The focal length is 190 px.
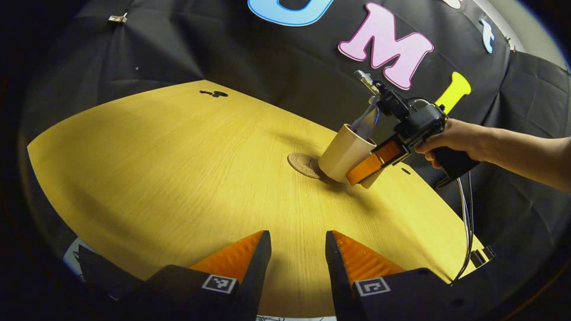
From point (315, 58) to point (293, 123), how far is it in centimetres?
28.5

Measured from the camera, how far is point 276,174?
325 mm

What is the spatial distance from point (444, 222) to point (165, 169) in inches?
28.16

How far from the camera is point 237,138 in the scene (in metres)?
0.38

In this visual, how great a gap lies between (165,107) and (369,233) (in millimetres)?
498

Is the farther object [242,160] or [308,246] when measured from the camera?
[242,160]

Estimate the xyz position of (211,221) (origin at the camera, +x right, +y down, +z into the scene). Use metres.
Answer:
(-0.080, 0.075, 0.184)

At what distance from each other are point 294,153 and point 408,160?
79.0cm

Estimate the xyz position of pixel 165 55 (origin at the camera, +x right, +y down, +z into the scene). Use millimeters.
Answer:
(-470, -437, 501)

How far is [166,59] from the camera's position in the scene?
516 millimetres

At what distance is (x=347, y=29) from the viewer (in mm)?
483

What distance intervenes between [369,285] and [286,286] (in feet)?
0.36

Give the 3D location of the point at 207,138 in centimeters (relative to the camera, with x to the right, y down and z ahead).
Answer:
(-14.6, -4.5, 33.0)

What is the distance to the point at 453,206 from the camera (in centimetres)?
78.1

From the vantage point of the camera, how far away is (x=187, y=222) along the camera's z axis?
16.8 cm

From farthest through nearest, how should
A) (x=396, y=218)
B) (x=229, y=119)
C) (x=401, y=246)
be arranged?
(x=229, y=119), (x=396, y=218), (x=401, y=246)

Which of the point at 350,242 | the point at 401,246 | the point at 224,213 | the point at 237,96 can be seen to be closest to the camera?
the point at 350,242

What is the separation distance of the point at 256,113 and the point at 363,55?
459mm

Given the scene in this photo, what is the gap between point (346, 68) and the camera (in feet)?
1.94

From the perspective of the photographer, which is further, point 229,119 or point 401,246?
point 229,119

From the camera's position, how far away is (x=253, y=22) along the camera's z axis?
1.593ft

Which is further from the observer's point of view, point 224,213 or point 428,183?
point 428,183

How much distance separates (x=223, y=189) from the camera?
237 millimetres
